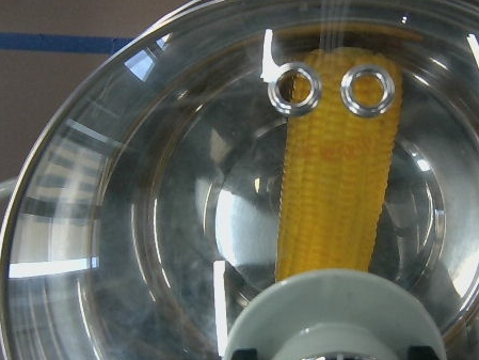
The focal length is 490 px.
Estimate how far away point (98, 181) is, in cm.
19.7
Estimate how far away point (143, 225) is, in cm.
23.8
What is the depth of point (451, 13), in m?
0.169
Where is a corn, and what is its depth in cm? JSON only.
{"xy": [334, 192], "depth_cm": 22.3}
